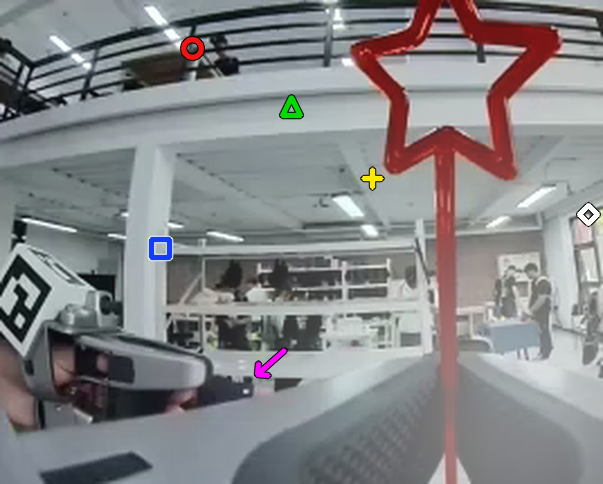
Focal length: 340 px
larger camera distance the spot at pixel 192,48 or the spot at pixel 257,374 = spot at pixel 192,48
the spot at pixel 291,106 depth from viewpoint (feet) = 8.7
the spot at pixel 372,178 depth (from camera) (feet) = 14.5
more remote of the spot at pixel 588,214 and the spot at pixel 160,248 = spot at pixel 588,214
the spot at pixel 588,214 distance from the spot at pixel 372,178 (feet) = 13.7
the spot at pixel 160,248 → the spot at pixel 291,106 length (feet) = 5.3
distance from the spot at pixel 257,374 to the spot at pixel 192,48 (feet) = 10.2
